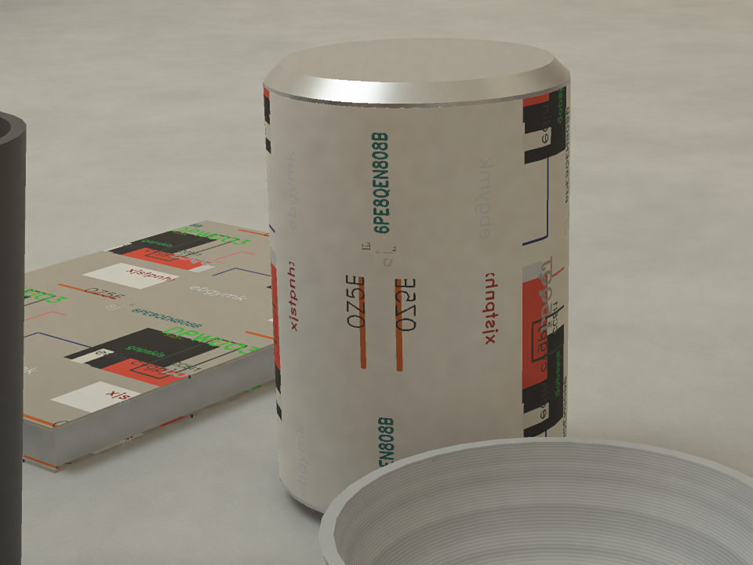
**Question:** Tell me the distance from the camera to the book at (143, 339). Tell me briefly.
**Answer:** Approximately 51.9 cm.

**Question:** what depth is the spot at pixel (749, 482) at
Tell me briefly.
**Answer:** It's 35.9 cm away.

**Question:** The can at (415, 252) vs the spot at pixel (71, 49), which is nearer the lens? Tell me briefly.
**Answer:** the can at (415, 252)

